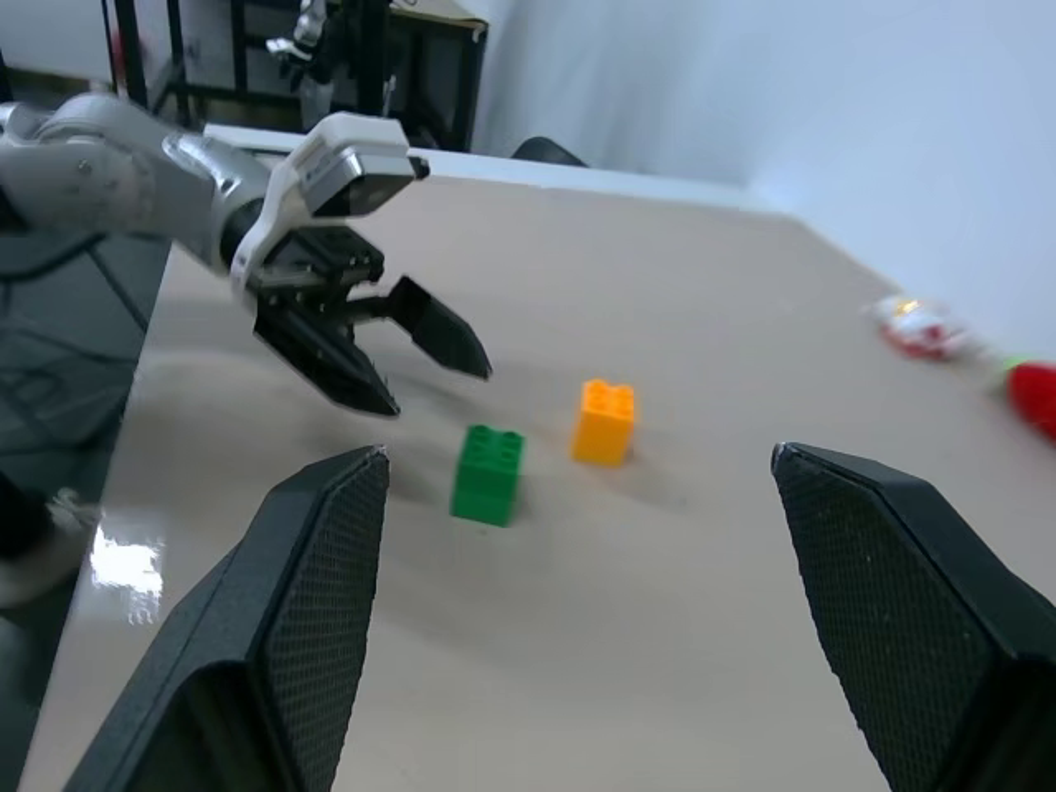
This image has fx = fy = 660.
Width of the green cube please. Answer in a sentence.

That'd be about 3.0 centimetres.

Measure the green cube for me, longest side. Tell me briefly.

Around 4.6 centimetres, longest side.

Depth reading at the green cube? Tell me briefly.

Maybe 31.5 centimetres.

